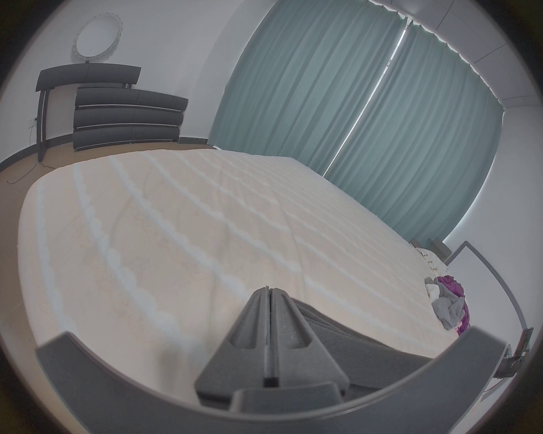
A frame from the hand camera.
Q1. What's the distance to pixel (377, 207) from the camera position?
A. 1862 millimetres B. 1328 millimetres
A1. B.

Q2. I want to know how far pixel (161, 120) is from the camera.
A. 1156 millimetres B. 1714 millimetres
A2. A.

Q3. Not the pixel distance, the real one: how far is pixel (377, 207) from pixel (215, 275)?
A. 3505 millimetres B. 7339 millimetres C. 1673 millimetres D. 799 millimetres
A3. C.

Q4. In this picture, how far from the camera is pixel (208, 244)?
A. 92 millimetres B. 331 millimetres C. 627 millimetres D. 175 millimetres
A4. D.

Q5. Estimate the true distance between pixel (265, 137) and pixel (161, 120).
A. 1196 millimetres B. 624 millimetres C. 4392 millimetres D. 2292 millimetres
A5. A.

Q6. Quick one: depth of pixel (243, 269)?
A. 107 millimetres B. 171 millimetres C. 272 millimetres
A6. B.

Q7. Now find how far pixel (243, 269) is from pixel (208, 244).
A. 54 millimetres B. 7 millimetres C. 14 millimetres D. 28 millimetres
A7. A.

